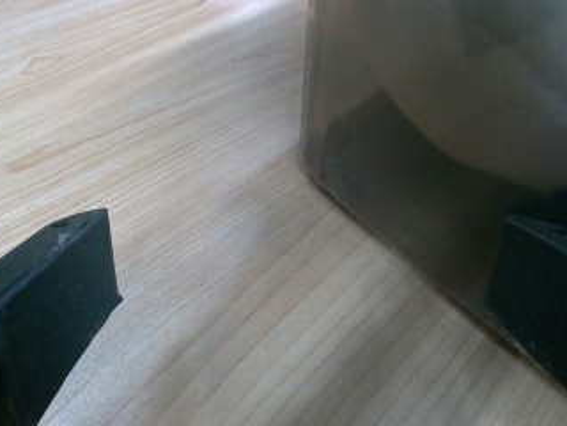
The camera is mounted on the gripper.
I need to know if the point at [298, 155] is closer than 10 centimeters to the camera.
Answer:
no
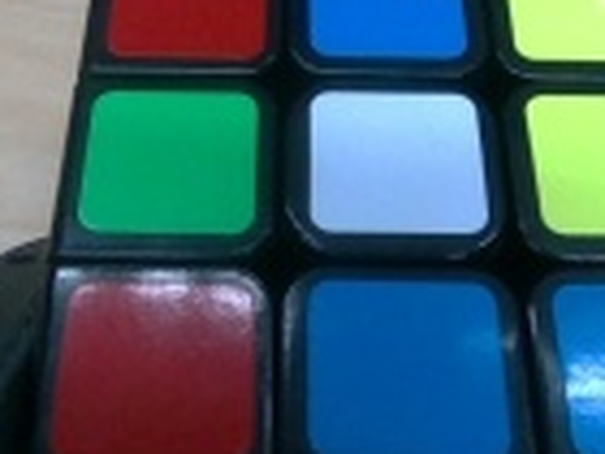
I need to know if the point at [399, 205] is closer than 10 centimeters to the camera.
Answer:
yes
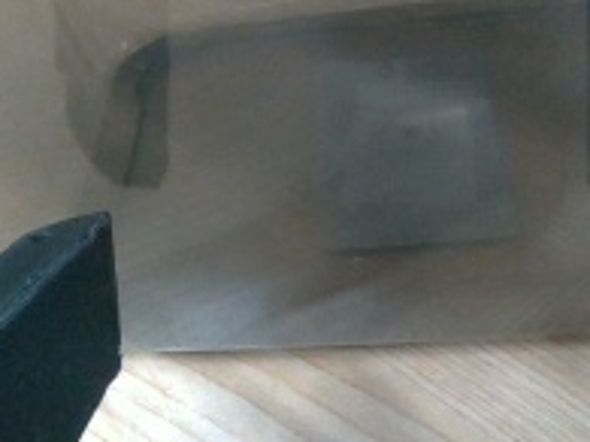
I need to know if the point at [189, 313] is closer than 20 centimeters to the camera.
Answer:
yes
